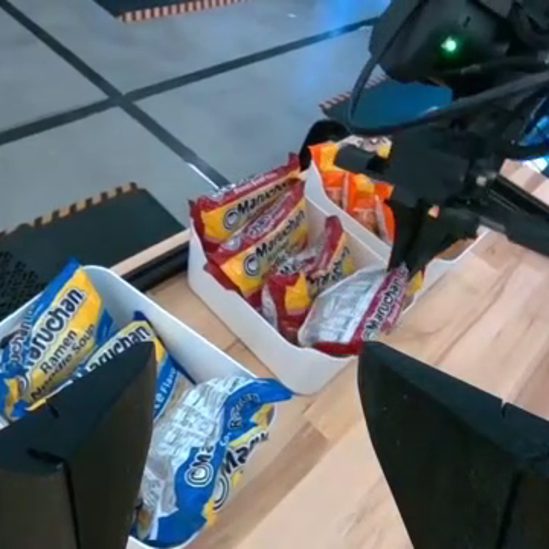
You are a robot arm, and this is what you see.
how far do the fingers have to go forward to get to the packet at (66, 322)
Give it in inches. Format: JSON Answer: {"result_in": 8.8}
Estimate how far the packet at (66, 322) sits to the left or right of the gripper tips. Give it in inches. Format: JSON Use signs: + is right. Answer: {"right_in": -4.5}
